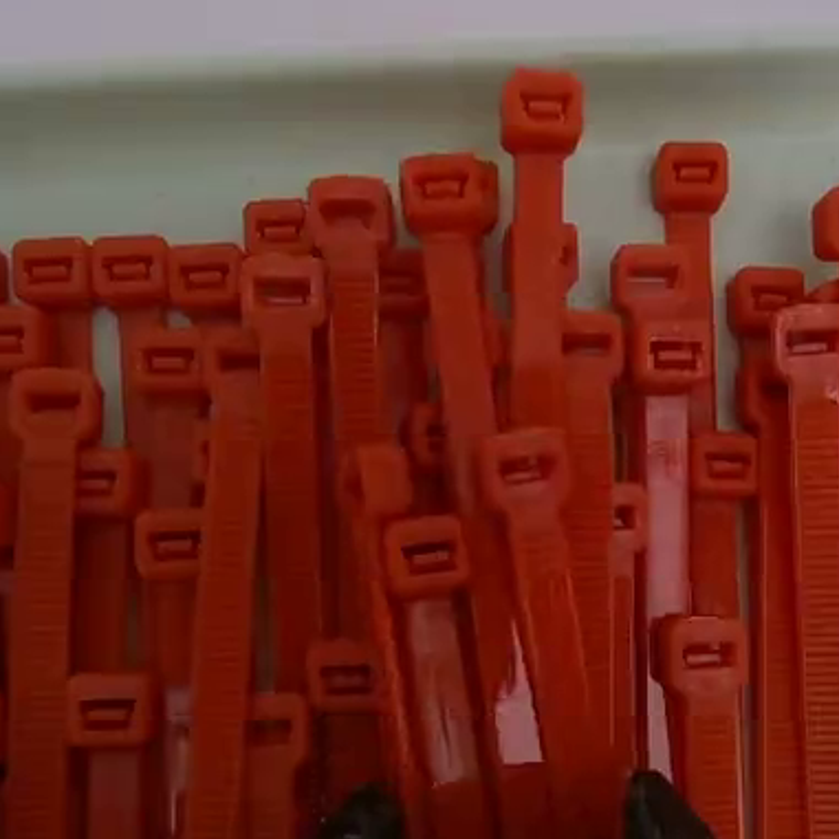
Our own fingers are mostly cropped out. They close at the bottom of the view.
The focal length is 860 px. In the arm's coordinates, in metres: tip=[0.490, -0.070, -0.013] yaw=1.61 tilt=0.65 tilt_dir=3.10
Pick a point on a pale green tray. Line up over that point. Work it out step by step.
Pale green tray: pixel (115, 128)
Going straight down, the gripper lands at: (512, 824)
Offset right in the image ≈ -0.049 m
Offset up in the image ≈ 0.084 m
Image right, in the arm's axes = (cos(yaw), sin(yaw)) = (cos(1.61), sin(1.61)) = (-0.039, 0.999)
Image up, in the arm's axes = (-sin(yaw), cos(yaw)) = (-0.999, -0.039)
Move = offset right * image right + offset up * image up = -0.049 * (-0.039, 0.999) + 0.084 * (-0.999, -0.039) = (-0.082, -0.052) m
Target = tip + move = (0.490, -0.070) + (-0.082, -0.052) = (0.408, -0.122) m
Length of the move = sqrt((-0.082)^2 + (-0.052)^2) = 0.097 m
Lined up before the move (within 0.02 m)? 0.097 >= 0.02, so no
